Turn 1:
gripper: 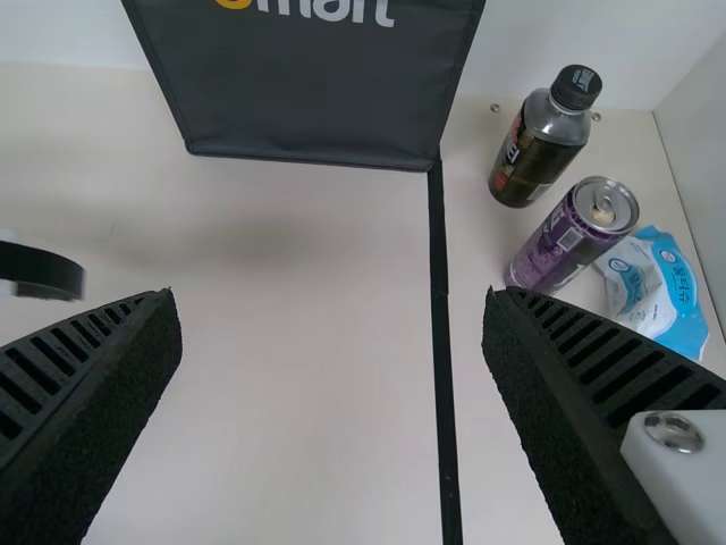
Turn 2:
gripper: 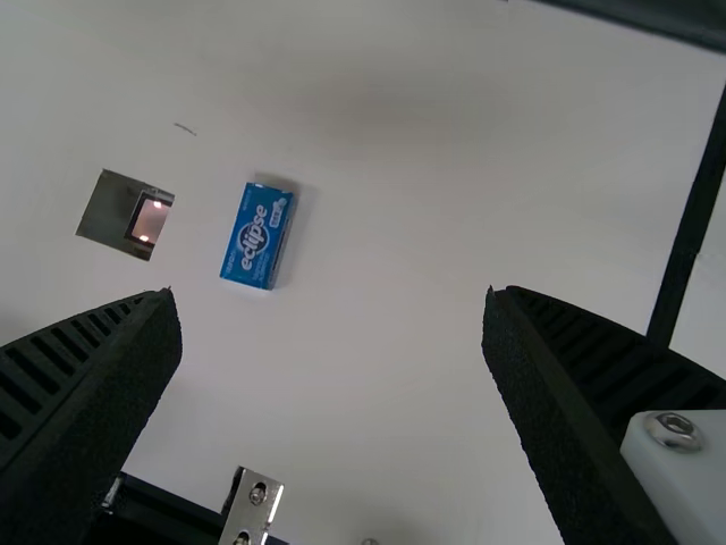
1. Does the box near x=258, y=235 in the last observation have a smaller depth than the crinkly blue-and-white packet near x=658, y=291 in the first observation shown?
yep
